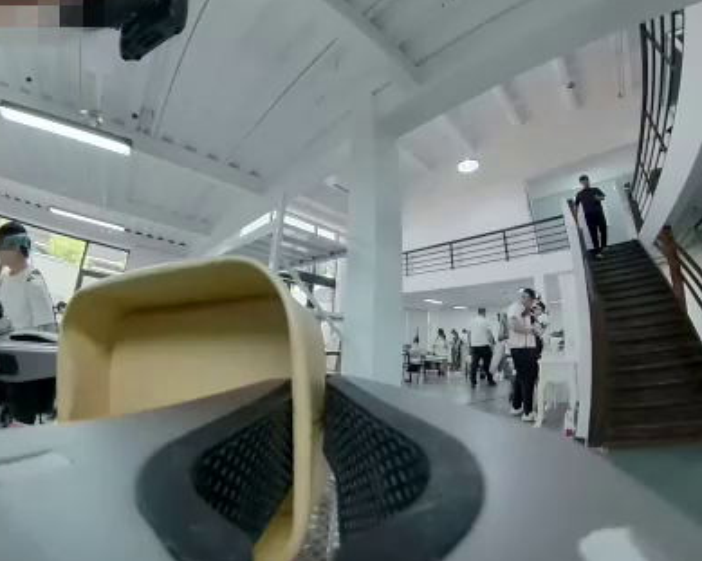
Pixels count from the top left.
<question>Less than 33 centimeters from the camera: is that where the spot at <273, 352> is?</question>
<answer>Yep</answer>
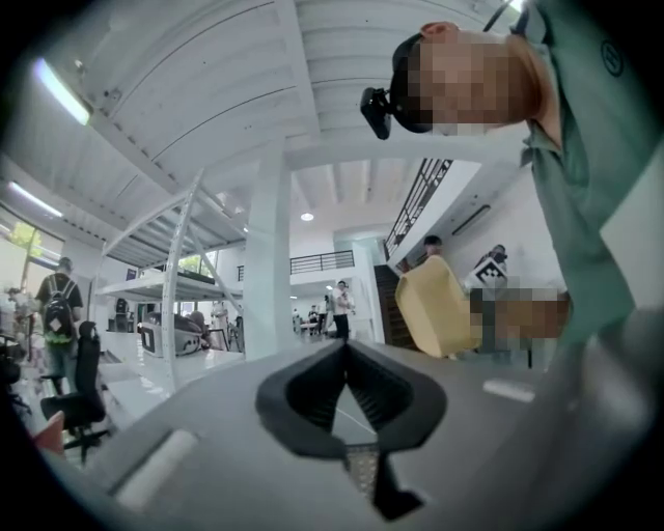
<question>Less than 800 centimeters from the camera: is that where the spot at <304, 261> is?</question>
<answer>Yep</answer>
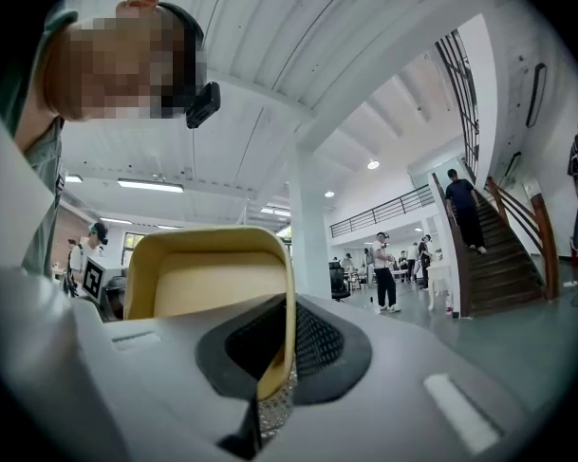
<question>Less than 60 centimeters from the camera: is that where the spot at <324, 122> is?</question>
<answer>Nope</answer>
